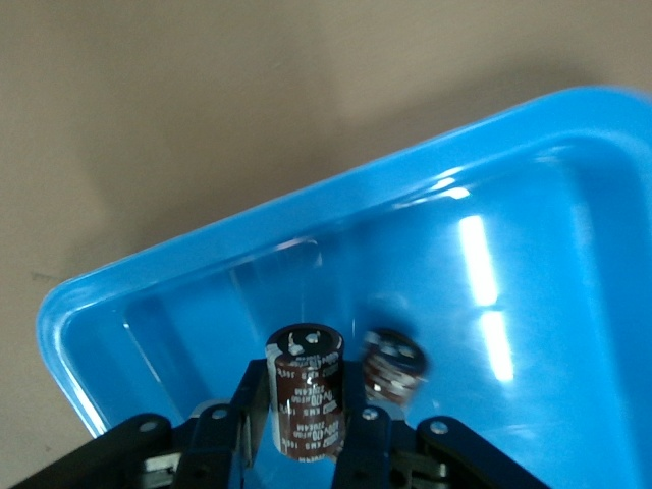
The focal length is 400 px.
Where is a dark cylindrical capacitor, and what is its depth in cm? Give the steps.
Location: (304, 354)
Endpoints: (304, 324), (306, 461)
Size in pixels = √((306 - 304)² + (461 - 324)²) = 137 px
Real size ≈ 5.1 cm
Depth = focal length × real size / size in pixels = 400 × 5.1 / 137 = 14.9 cm
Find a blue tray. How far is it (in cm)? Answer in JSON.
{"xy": [492, 239], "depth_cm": 16.4}
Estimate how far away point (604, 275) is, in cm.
15.9
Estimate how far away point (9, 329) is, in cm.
21.7
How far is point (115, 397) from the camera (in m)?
0.19
